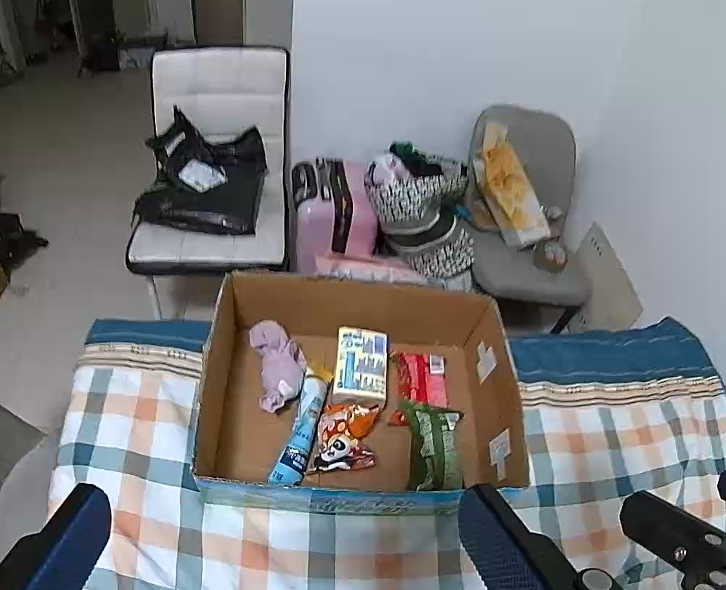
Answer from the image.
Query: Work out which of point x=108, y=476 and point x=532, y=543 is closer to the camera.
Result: point x=532, y=543
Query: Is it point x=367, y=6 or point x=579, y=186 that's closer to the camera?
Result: point x=367, y=6
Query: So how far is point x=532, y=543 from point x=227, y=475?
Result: 441 mm
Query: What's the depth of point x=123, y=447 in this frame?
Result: 440 mm
